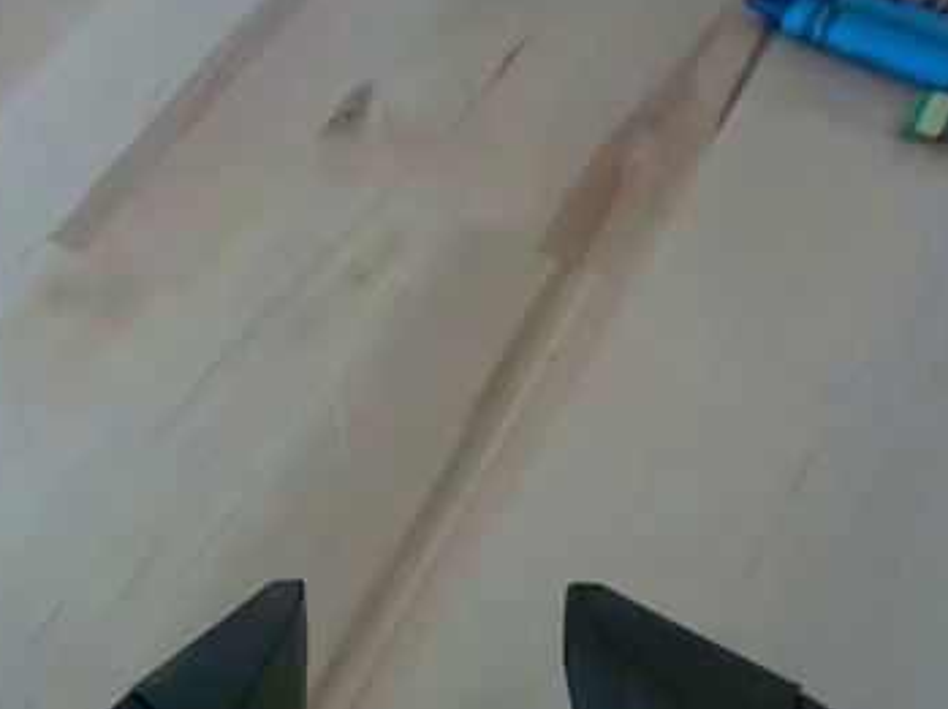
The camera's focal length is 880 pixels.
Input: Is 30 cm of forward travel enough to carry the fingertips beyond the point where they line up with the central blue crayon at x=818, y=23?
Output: yes
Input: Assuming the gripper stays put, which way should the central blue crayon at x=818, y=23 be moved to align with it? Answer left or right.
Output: left
